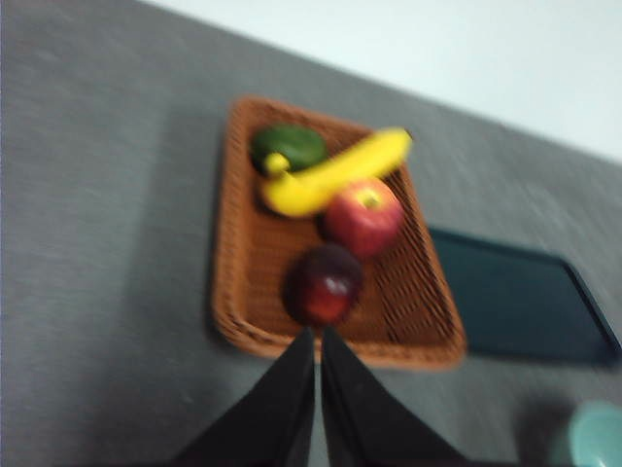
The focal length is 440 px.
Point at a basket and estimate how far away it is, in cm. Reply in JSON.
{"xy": [243, 244], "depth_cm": 35.3}
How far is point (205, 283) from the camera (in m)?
0.36
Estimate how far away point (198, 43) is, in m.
0.61
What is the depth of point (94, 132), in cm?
42.6
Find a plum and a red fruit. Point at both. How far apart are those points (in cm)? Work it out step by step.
Plum: pixel (324, 283), depth ≈ 32.5 cm
Red fruit: pixel (364, 216), depth ≈ 38.3 cm
Gap in the image plane ≈ 6.3 cm
Depth gap = 38.3 - 32.5 = 5.8 cm
Total distance = √(gap in the image plane² + depth gap²) = √(6.3² + 5.8²) = 8.6 cm
